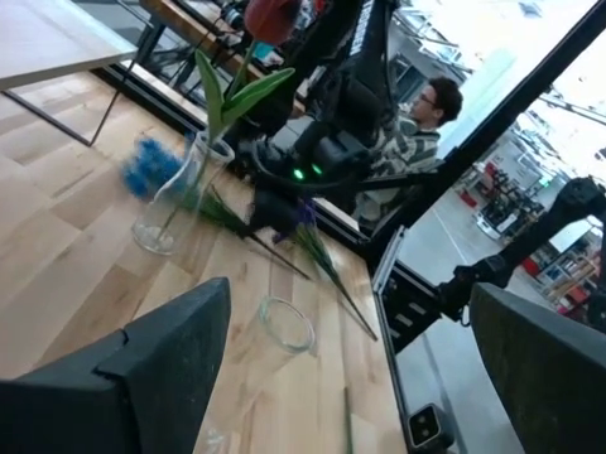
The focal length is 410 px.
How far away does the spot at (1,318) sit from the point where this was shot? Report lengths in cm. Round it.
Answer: 32
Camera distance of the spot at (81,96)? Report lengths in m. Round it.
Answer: 0.66
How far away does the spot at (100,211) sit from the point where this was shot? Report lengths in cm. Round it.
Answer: 49
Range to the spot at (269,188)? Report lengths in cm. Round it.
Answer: 58
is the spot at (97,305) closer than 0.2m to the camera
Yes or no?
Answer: no
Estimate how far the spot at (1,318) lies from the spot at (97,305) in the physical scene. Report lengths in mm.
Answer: 77
